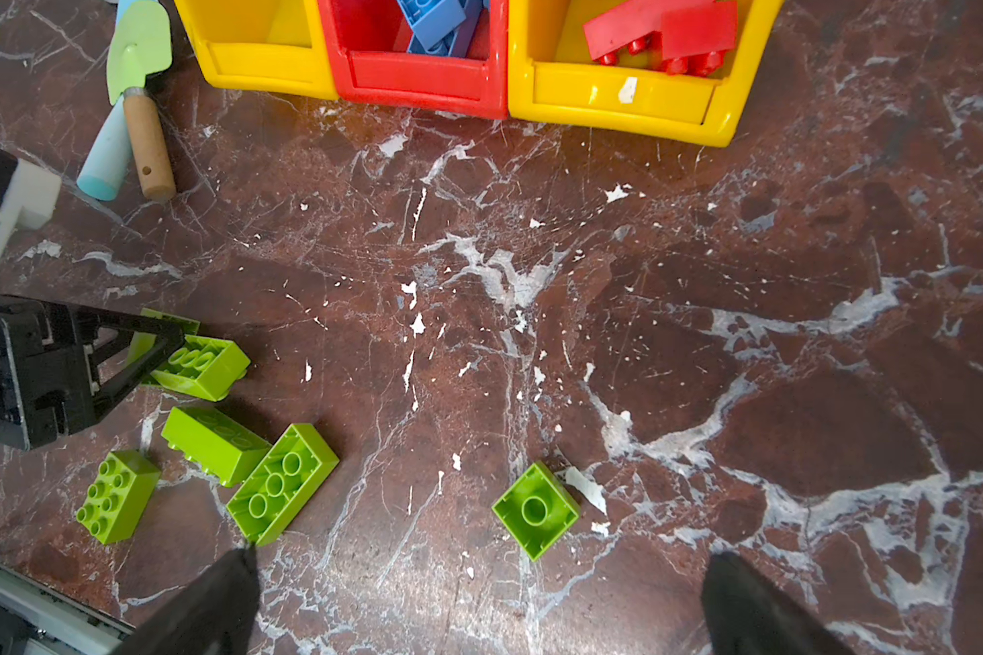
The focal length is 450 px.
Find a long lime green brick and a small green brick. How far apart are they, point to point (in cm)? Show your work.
Long lime green brick: pixel (300, 462), depth ≈ 27.2 cm
Small green brick: pixel (202, 433), depth ≈ 28.3 cm
Gap in the image plane ≈ 6.6 cm
Depth gap = 28.3 - 27.2 = 1.1 cm
Total distance = √(gap in the image plane² + depth gap²) = √(6.6² + 1.1²) = 6.7 cm
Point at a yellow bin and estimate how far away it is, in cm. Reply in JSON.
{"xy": [565, 89], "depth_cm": 24.7}
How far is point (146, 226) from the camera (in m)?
0.38
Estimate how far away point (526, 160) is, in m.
0.29
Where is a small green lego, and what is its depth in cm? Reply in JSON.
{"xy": [538, 509], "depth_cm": 23.5}
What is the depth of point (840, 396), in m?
0.22
